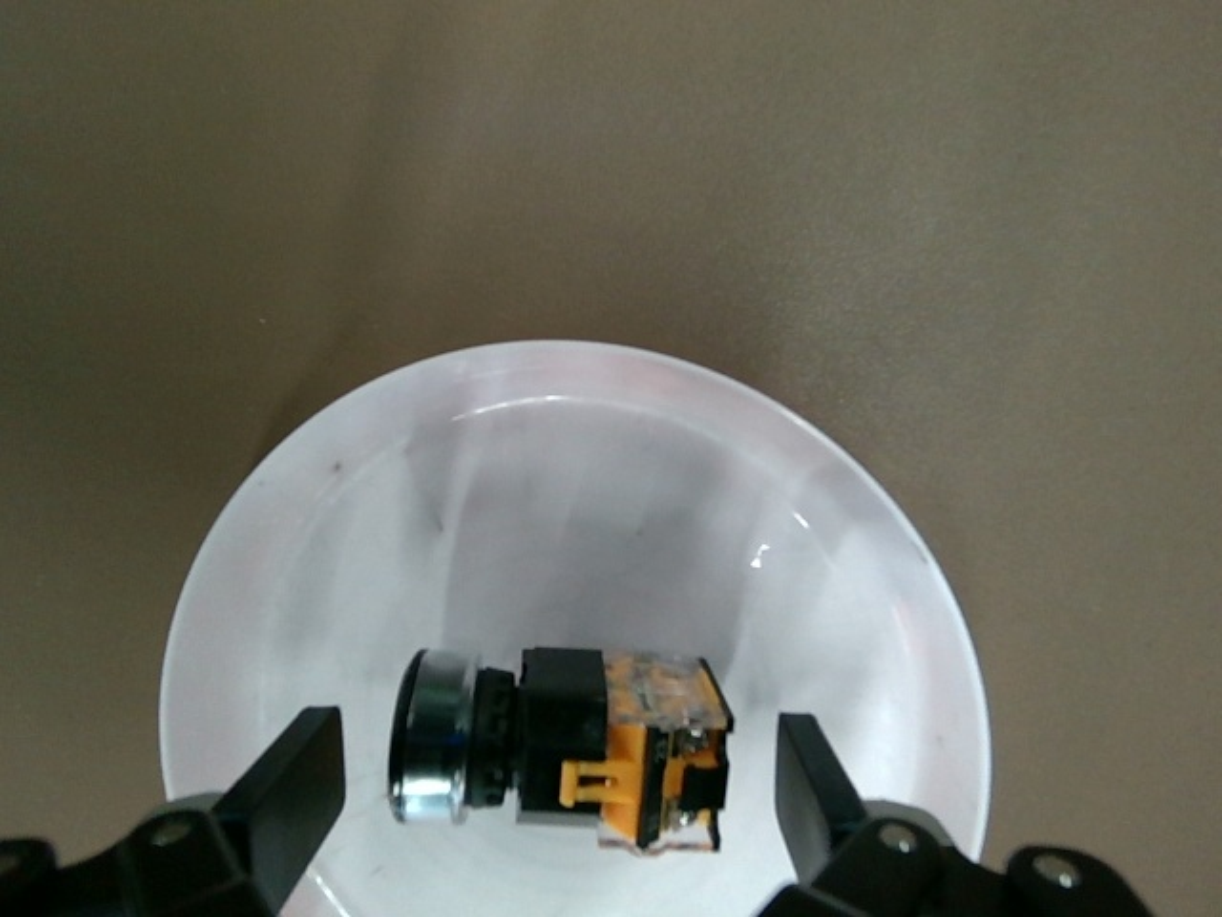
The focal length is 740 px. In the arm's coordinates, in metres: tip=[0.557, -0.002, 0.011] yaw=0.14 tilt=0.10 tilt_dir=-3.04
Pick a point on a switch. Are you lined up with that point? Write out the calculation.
Switch: pixel (564, 751)
Where the gripper would land: (566, 730)
Error right in the image ≈ 0.003 m
Error up in the image ≈ 0.005 m, ignoring height (the point only appears below the landing spot because of the viewpoint)
Image right, in the arm's axes = (cos(yaw), sin(yaw)) = (cos(0.14), sin(0.14)) = (0.990, 0.140)
Image up, in the arm's axes = (-sin(yaw), cos(yaw)) = (-0.140, 0.990)
Move = error right × image right + error up × image up = 0.003 × (0.990, 0.140) + 0.005 × (-0.140, 0.990) = (0.002, 0.005) m
Target = tip + move = (0.557, -0.002) + (0.002, 0.005) = (0.559, 0.003) m
Length of the move = √(0.002² + 0.005²) = 0.005 m
Lined up (within 0.02 m)? 0.005 < 0.02, so yes
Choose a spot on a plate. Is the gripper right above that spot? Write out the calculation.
Plate: pixel (571, 497)
Where the gripper would land: (566, 730)
Error right in the image ≈ 0.000 m
Error up in the image ≈ 0.050 m
Image right, in the arm's axes = (cos(yaw), sin(yaw)) = (cos(0.14), sin(0.14)) = (0.990, 0.140)
Image up, in the arm's axes = (-sin(yaw), cos(yaw)) = (-0.140, 0.990)
Move = error right × image right + error up × image up = 0.000 × (0.990, 0.140) + 0.050 × (-0.140, 0.990) = (-0.007, 0.050) m
Target = tip + move = (0.557, -0.002) + (-0.007, 0.050) = (0.550, 0.048) m
Length of the move = √((-0.007)² + 0.050²) = 0.050 m
Lined up (within 0.02 m)? 0.050 ≥ 0.02, so no
